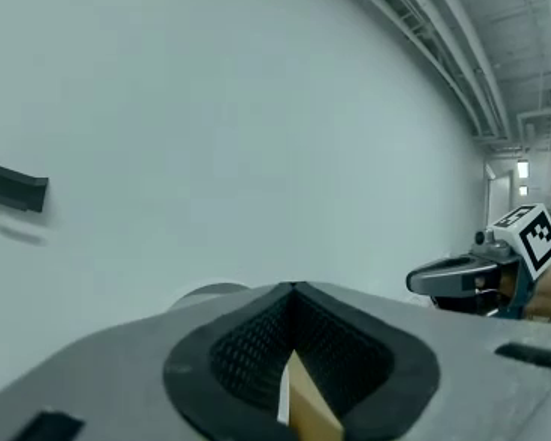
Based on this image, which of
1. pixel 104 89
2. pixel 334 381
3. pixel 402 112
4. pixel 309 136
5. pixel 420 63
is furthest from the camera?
pixel 420 63

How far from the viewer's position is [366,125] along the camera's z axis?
108.4cm

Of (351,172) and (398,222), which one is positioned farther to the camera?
(398,222)

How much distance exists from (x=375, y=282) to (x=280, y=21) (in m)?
1.42

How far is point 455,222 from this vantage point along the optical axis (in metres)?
1.99

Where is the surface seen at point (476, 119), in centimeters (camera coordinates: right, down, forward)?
(255.8, -115.7, 207.6)

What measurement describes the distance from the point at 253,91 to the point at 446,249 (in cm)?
219.6

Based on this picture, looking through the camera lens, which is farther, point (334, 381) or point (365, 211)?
point (365, 211)

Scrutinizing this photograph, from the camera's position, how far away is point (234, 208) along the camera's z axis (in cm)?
76.5

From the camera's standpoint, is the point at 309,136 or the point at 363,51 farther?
the point at 363,51

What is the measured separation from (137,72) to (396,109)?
143.9 centimetres

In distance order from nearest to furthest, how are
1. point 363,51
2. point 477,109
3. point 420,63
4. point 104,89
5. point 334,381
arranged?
point 334,381 → point 104,89 → point 363,51 → point 420,63 → point 477,109

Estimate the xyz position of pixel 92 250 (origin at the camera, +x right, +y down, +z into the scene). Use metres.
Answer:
(-0.511, 0.106, 0.562)

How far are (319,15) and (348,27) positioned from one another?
231mm

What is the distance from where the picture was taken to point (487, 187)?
3.04 m

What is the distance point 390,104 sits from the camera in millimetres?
1201

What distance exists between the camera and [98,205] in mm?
555

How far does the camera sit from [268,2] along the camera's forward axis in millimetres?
696

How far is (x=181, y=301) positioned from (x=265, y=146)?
56.9cm

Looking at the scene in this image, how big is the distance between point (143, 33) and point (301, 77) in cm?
63.3

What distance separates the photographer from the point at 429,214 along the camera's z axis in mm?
1595

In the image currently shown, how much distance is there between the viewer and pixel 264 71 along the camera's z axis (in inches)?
29.35

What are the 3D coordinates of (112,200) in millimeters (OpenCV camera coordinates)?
(-459, -37, 572)
